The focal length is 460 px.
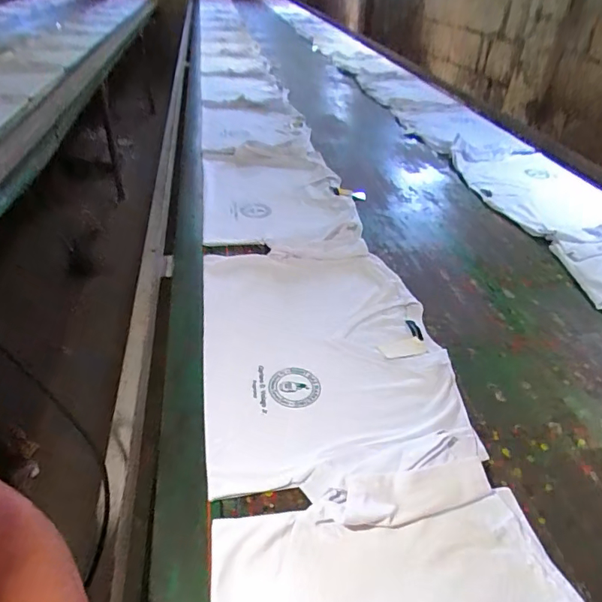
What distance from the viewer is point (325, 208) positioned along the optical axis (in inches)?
44.62

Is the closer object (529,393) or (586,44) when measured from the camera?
(529,393)

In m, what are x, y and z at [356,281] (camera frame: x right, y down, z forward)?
(0.106, -0.037, 0.883)

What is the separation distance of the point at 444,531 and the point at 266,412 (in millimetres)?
259

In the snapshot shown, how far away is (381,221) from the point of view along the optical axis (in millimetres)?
1088

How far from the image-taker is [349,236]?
1.002 meters

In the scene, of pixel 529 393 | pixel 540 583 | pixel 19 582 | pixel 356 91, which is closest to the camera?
pixel 19 582

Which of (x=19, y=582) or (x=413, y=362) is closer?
(x=19, y=582)

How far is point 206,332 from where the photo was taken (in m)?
0.761

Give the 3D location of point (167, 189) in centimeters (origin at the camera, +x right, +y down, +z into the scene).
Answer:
(-35.2, -29.4, 121.7)

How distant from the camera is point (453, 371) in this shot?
0.698 metres

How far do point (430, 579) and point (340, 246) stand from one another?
0.649 m

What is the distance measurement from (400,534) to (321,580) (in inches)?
3.91

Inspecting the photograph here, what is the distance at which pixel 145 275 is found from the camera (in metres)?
0.854

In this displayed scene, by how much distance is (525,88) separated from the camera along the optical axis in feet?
6.743

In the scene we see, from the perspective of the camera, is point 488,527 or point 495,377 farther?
point 495,377

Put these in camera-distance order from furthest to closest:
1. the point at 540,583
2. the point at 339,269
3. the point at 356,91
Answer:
the point at 356,91 → the point at 339,269 → the point at 540,583

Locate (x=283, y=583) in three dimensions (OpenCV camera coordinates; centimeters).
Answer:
(-1.8, 28.1, 45.9)

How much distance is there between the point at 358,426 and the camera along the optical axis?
0.615 meters

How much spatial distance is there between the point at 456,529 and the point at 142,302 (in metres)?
0.599

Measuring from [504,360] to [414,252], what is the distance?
0.329 m

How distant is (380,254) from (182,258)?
0.419 metres

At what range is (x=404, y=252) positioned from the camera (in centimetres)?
98.4
